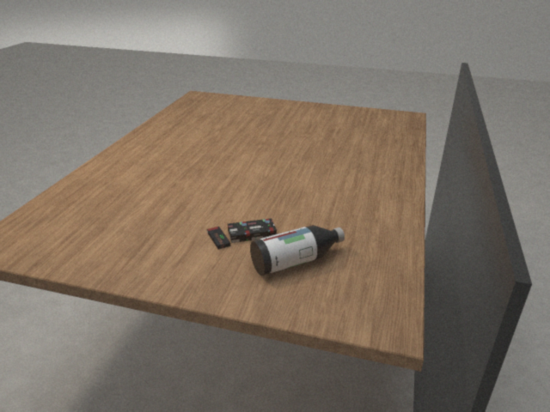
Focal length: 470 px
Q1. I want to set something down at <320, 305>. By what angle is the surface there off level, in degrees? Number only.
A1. 0

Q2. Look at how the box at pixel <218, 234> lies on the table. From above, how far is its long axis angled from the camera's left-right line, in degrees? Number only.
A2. 64

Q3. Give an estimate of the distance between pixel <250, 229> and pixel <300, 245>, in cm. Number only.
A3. 15

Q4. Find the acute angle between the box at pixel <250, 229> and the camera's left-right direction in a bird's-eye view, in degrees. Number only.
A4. 14

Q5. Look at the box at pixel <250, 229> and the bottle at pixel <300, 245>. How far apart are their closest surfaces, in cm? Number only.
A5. 6

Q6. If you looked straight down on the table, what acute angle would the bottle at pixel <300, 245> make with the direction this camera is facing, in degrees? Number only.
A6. 64

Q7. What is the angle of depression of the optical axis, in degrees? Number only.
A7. 31

